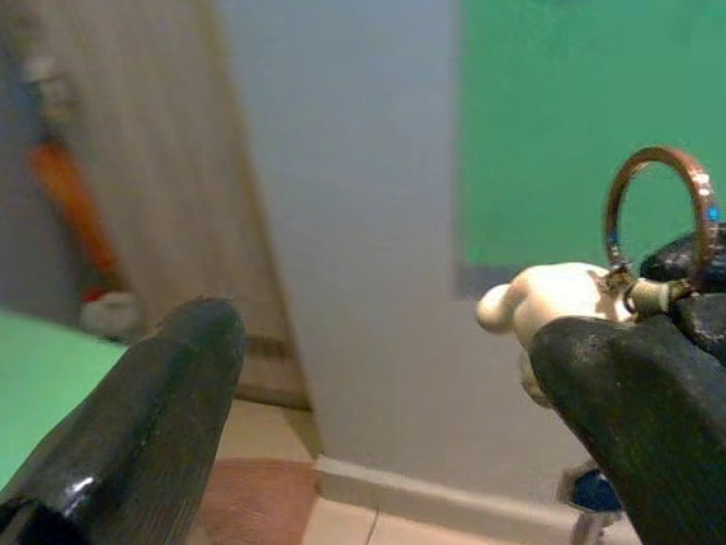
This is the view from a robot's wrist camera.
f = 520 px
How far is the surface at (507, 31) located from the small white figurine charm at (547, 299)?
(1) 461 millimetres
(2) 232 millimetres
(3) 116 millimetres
(1)
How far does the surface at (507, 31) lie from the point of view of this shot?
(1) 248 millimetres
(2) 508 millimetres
(2)
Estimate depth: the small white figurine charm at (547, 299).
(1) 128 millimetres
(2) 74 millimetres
(1)
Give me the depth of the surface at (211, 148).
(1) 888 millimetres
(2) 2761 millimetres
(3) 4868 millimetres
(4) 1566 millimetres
(1)
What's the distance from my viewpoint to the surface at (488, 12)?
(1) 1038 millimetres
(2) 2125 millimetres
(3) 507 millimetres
(3)
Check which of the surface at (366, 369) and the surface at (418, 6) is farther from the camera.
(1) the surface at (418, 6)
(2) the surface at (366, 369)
(2)
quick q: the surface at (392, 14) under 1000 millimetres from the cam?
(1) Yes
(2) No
(1)
